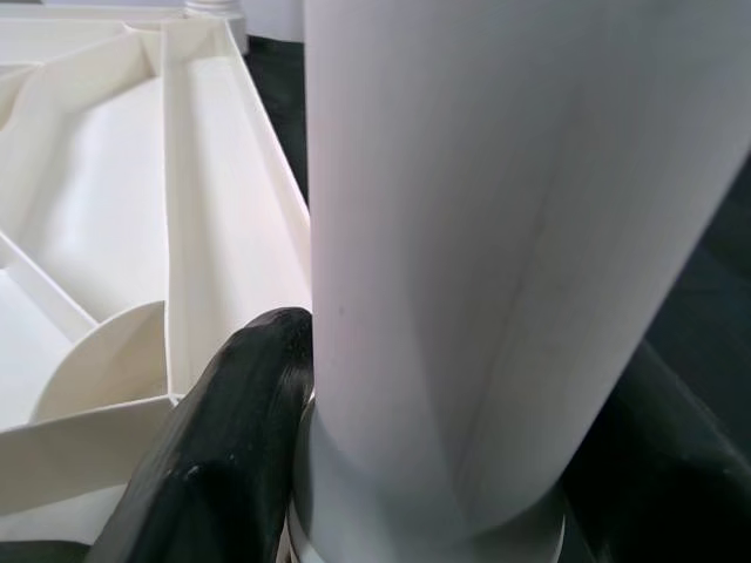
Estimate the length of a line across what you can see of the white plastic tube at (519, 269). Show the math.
Actual size ≈ 4.0 cm
Edge pixels: (313, 269), (678, 269)
Size in pixels = 678 - 313 = 365 px
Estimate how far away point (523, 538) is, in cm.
6.4
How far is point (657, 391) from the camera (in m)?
0.059
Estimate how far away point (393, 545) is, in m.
0.062
